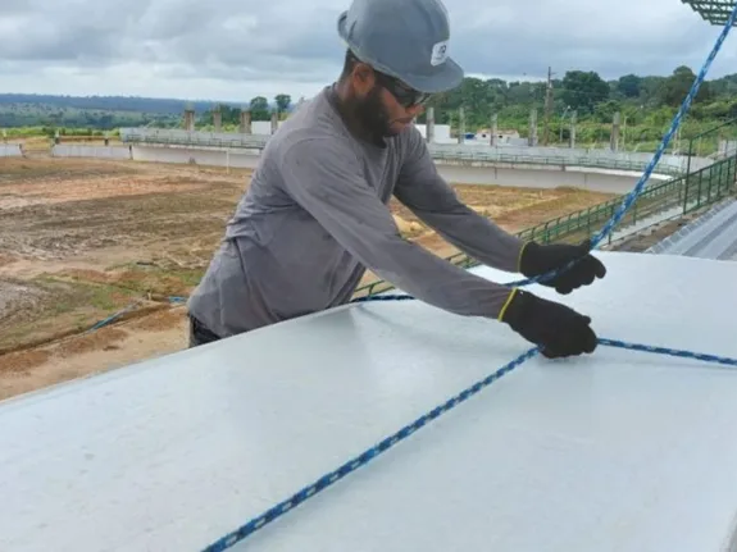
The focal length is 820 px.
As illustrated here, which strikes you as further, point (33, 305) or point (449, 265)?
point (33, 305)

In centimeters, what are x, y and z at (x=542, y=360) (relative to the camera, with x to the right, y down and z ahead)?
(44, 21, 208)

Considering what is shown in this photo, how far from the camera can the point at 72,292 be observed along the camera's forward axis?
55.0 ft

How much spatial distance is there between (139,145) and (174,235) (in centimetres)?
2775

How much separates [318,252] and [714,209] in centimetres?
633

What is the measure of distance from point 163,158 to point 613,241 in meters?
44.3

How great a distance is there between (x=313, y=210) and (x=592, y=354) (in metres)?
0.81

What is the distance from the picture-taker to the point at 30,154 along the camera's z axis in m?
49.5

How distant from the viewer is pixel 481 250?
2.72m

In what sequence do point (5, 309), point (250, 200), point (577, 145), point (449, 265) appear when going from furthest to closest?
point (577, 145) → point (5, 309) → point (250, 200) → point (449, 265)

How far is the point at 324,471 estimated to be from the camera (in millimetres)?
1413

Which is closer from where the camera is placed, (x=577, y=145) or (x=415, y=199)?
(x=415, y=199)

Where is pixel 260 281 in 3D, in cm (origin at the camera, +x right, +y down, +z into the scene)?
(-33, 2, 247)

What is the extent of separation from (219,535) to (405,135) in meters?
1.56

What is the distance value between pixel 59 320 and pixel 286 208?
13.5m

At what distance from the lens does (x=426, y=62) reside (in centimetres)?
212

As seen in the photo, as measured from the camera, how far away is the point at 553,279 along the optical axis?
8.56ft

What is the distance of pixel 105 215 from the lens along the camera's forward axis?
2705 centimetres

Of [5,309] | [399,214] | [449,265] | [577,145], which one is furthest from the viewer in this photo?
[577,145]

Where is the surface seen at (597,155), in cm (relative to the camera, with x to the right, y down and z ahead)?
(952, -500, 3410)

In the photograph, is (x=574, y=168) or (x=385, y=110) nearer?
(x=385, y=110)

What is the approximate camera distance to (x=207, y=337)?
270cm

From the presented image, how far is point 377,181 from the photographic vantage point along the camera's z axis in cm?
242
